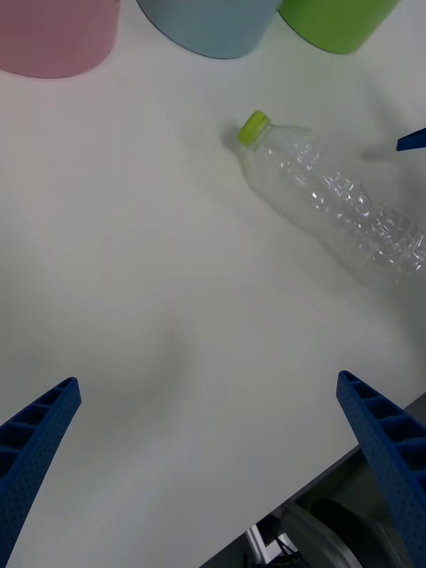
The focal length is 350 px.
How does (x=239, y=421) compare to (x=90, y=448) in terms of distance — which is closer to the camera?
(x=90, y=448)

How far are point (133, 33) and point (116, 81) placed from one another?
0.207 ft

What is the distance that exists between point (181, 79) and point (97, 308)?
24.2 centimetres

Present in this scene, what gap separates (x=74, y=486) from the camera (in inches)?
8.90

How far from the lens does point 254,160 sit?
0.333m

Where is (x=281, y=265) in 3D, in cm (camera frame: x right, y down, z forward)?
(6.6, -1.9, 32.7)

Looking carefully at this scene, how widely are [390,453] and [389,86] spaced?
0.516 m

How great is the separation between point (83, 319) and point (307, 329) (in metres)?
0.193

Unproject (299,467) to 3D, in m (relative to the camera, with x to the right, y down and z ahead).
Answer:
(0.072, 0.148, 0.283)

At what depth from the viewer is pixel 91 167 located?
286 millimetres

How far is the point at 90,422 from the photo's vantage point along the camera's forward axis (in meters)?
0.239

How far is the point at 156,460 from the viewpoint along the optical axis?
9.72 inches

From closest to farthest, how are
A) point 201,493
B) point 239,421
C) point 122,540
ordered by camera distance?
point 122,540, point 201,493, point 239,421

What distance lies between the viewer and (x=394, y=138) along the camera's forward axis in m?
0.439

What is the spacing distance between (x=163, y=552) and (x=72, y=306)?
0.181m

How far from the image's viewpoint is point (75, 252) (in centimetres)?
26.4

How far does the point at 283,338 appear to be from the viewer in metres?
0.307

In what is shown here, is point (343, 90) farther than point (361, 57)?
No

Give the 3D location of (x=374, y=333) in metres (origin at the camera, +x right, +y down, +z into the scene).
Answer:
(0.162, 0.047, 0.346)

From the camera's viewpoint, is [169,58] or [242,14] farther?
[169,58]

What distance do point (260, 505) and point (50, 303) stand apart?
0.218 metres

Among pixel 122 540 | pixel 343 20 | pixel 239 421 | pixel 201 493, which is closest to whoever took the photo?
pixel 122 540

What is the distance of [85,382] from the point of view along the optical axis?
244 millimetres
